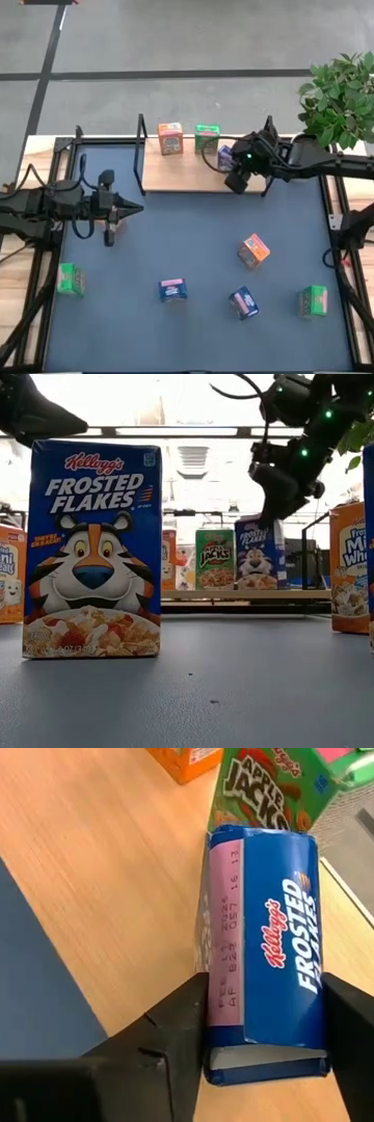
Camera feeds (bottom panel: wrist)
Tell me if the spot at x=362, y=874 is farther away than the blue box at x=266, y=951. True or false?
true
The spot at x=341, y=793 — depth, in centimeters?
~12.9 centimeters
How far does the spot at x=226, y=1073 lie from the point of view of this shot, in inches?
~3.5 inches
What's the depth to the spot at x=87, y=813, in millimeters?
~248 millimeters
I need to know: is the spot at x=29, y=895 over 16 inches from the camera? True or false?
false
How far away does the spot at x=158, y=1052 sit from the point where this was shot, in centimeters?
~6.2 centimeters
